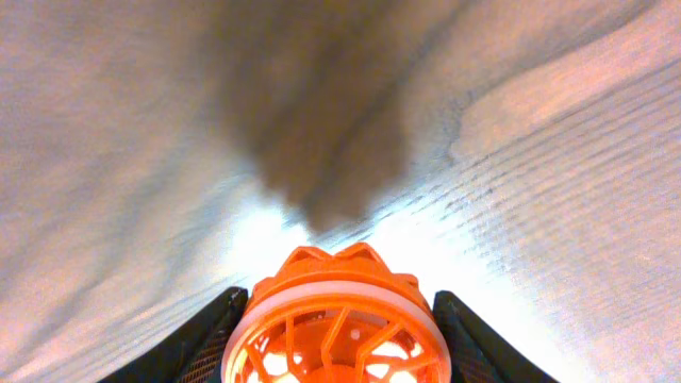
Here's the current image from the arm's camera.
- The surface at (309,176) is how far from the camera? Tell me briefly.
- The camera is separated from the surface at (309,176) by 115 mm.
- The surface at (276,166) is how far from the camera? Tell me briefly.
- The camera is separated from the surface at (276,166) by 114 mm.
- The surface at (412,194) is how far from the camera? Tell me briefly.
- The camera is separated from the surface at (412,194) by 117 mm.
- The surface at (382,116) is how far from the camera? Tell me briefly.
- The camera is separated from the surface at (382,116) by 107 mm.
